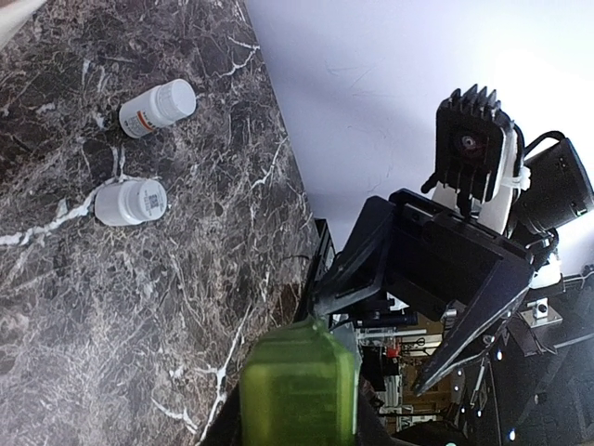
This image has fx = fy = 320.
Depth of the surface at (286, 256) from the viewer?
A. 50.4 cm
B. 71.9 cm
A

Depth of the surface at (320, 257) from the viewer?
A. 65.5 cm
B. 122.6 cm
A

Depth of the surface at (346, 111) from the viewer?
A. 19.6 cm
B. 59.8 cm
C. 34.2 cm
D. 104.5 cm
B

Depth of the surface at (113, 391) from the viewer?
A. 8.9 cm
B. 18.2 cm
B

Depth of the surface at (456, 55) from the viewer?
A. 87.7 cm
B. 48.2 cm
B

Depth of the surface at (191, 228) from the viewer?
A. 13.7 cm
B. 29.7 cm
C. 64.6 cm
B

